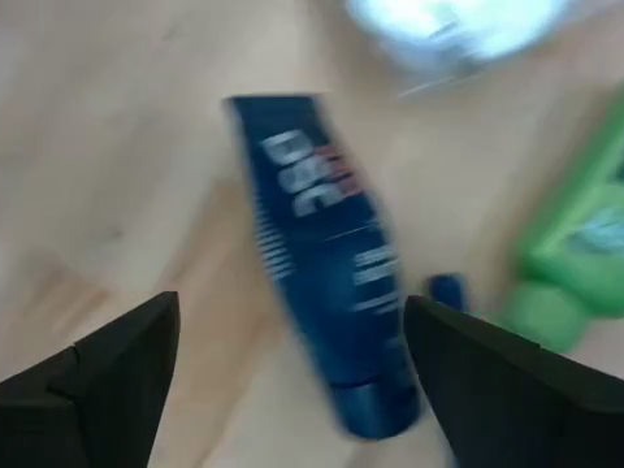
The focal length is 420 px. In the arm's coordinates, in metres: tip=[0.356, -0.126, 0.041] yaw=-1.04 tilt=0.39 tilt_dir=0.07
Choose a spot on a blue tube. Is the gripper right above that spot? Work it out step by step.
Blue tube: pixel (328, 254)
Where the gripper would land: (294, 311)
Gap right in the picture ≈ 0.007 m
Gap up in the picture ≈ 0.016 m
Picture right, in the arm's axes = (cos(yaw), sin(yaw)) = (cos(-1.04), sin(-1.04)) = (0.506, -0.862)
Picture up, in the arm's axes = (-sin(yaw), cos(yaw)) = (0.862, 0.506)
Move = gap right × picture right + gap up × picture up = 0.007 × (0.506, -0.862) + 0.016 × (0.862, 0.506) = (0.017, 0.002) m
Goal = tip + move = (0.356, -0.126) + (0.017, 0.002) = (0.373, -0.124) m
Distance to move = √(0.017² + 0.002²) = 0.017 m
Lined up (within 0.02 m)? 0.017 < 0.02, so yes
